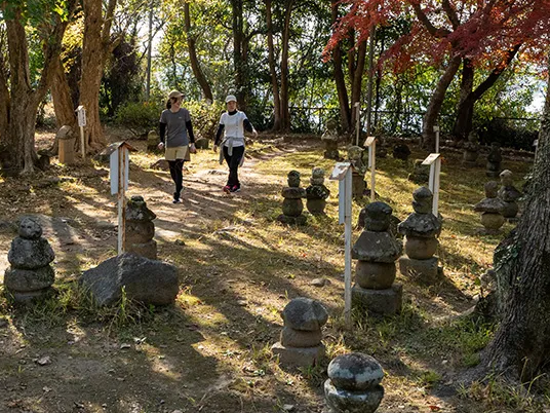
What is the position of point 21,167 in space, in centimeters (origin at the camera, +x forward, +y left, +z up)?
(1177, 473, 72)

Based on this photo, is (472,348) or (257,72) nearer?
(472,348)

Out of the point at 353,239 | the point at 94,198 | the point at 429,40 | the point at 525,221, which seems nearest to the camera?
the point at 525,221

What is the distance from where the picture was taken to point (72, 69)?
71.4ft

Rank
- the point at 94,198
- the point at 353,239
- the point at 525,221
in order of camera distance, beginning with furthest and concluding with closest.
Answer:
1. the point at 94,198
2. the point at 353,239
3. the point at 525,221

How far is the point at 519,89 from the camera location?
21.7 metres

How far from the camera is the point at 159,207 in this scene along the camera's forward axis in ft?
32.7

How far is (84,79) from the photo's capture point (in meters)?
15.2

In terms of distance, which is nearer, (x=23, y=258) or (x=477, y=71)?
(x=23, y=258)

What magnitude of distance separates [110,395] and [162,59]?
1308 inches

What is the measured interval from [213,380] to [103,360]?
84 centimetres

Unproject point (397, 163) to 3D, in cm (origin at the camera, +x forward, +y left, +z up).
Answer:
(1547, -279, 98)

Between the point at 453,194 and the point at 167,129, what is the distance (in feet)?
18.4

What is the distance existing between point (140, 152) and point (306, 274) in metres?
10.5

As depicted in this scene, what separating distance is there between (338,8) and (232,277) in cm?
1398

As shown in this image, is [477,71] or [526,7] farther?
[477,71]

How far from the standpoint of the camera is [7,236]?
7829 mm

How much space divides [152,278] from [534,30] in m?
8.53

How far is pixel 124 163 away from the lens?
19.8 ft

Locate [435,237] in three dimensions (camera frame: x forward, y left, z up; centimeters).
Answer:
(673, -158, -31)

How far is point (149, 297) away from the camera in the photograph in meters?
5.36

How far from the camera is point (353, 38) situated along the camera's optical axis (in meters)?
19.0

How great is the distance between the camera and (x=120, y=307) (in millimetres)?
5198
